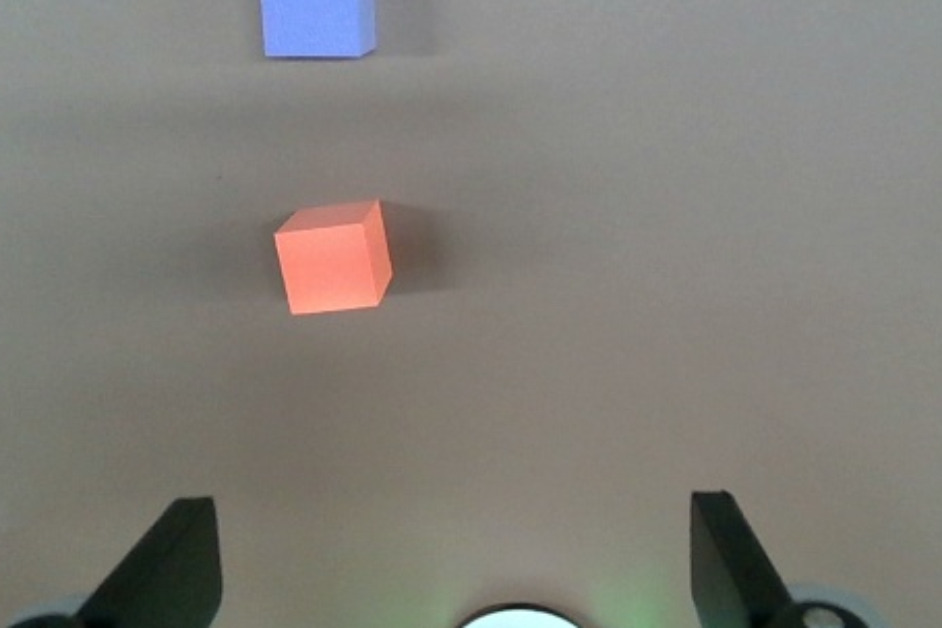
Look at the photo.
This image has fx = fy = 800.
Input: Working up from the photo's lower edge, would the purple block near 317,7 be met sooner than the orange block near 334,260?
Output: no
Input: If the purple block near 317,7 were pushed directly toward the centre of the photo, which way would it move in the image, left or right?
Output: right
